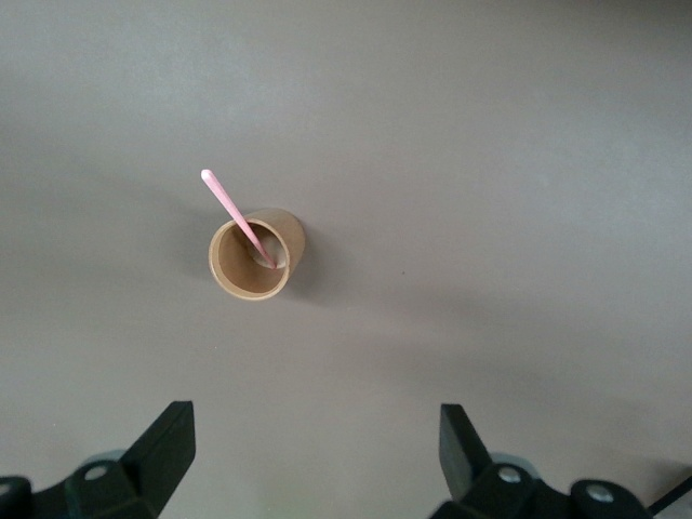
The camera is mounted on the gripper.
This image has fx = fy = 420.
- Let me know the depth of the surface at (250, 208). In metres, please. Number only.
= 0.519
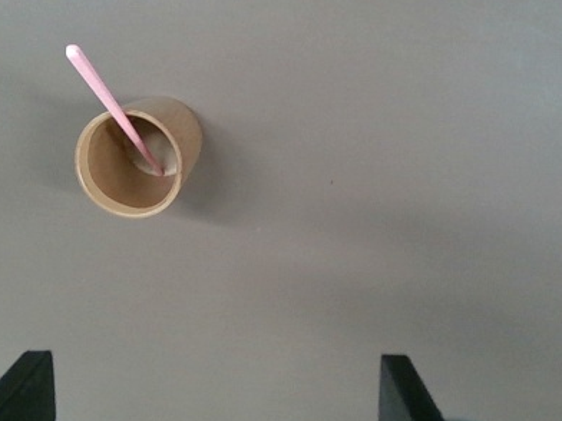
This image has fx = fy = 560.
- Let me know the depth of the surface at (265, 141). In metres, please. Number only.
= 0.525
